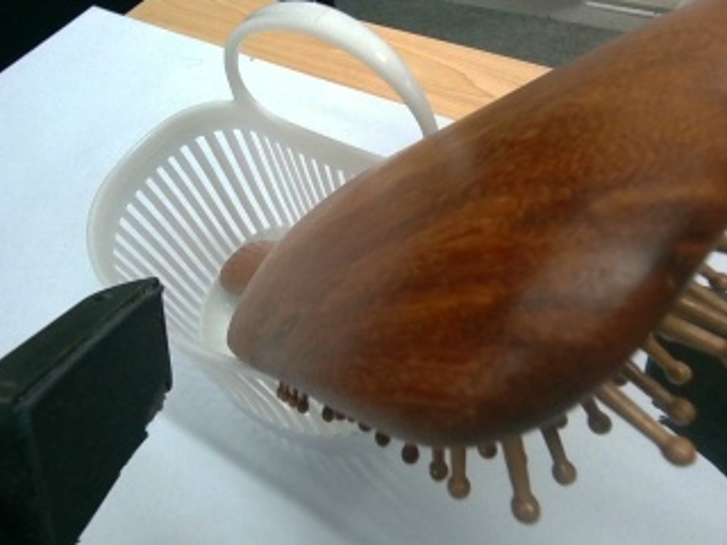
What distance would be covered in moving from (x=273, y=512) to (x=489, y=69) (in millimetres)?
321

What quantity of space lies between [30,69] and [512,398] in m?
0.499

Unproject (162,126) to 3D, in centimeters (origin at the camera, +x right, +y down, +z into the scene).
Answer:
(-8.3, -6.1, 20.4)

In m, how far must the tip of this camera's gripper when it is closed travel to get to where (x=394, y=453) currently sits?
0.121

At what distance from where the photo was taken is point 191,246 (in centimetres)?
23.0

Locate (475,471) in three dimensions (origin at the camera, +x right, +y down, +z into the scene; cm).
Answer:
(4.6, 8.2, 20.4)

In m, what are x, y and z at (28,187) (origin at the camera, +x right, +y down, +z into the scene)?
(-0.228, -0.058, 0.332)

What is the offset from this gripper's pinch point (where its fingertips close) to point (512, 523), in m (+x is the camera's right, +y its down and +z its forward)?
(0.050, 0.091, 0.079)

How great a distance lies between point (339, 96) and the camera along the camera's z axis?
0.344 metres

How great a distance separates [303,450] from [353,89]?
0.800 feet

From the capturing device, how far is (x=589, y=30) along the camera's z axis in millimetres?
1468

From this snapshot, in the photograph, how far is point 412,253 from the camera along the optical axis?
0.067 metres

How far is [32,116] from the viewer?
37.2 centimetres

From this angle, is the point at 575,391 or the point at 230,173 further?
the point at 230,173

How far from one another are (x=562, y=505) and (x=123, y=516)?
18.3 centimetres

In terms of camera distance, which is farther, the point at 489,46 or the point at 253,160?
the point at 489,46

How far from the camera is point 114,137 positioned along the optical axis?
0.348m

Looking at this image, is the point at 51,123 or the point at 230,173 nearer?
the point at 230,173

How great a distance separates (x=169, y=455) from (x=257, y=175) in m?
0.134

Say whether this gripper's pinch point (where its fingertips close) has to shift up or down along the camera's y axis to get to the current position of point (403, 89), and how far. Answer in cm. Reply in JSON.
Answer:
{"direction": "up", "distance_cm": 5.8}

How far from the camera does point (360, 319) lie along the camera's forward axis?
0.068 meters

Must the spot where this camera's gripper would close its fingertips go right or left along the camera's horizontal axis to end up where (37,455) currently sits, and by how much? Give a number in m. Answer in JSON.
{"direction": "left", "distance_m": 0.047}

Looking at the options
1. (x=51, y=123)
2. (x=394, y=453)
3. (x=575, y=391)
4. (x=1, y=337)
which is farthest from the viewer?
(x=51, y=123)

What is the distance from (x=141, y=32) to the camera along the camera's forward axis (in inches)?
16.45

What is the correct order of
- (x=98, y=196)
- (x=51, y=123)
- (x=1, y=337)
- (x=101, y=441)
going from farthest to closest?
(x=51, y=123), (x=1, y=337), (x=98, y=196), (x=101, y=441)

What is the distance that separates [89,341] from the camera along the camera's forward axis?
6.8 centimetres

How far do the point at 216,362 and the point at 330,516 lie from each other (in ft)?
0.327
